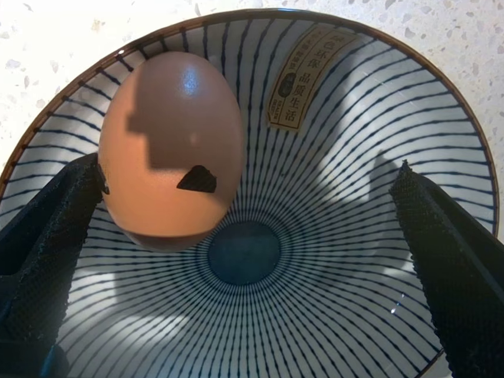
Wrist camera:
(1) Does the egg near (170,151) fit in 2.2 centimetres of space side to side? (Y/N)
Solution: N
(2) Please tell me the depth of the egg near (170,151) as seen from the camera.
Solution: 9 centimetres
